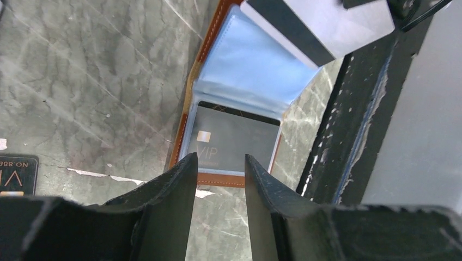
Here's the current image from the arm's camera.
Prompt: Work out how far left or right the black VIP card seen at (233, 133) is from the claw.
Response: From here, 0.8cm right.

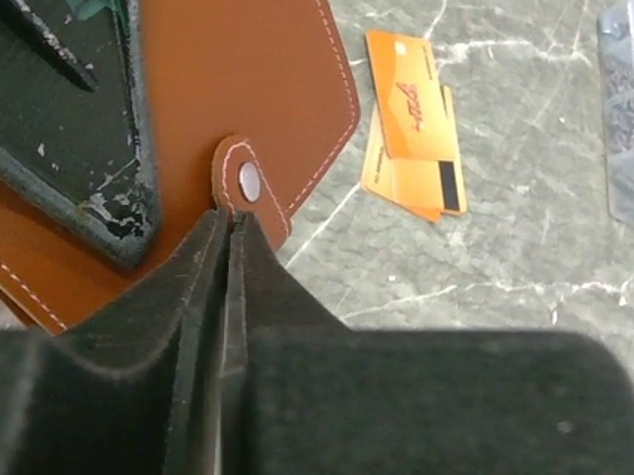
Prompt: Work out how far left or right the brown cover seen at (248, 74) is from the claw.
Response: From here, 0.4cm right.

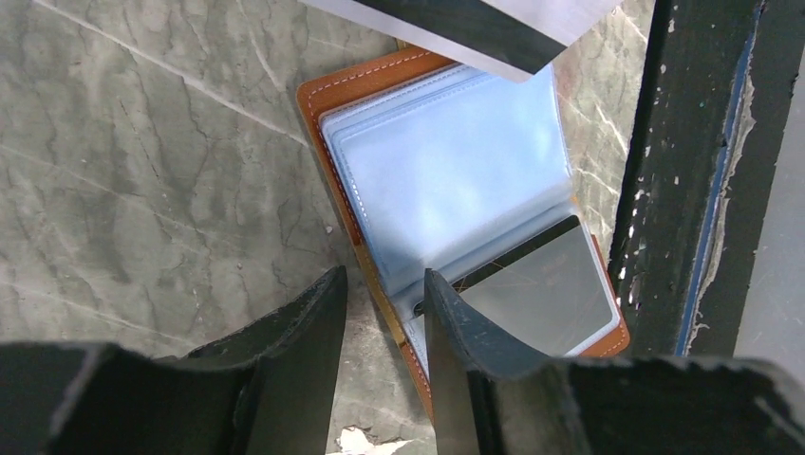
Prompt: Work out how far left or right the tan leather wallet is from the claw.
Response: From here, 1.7cm left.

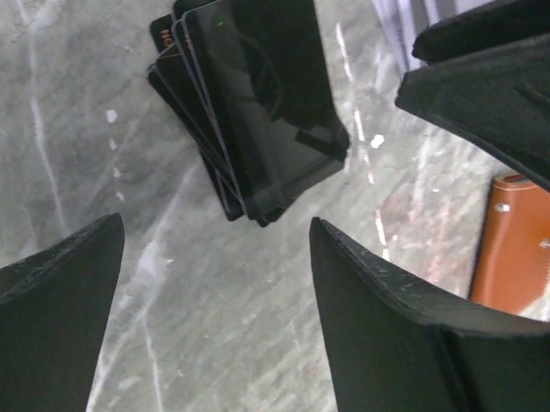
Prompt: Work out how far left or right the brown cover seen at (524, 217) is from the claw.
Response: From here, 19.1cm right.

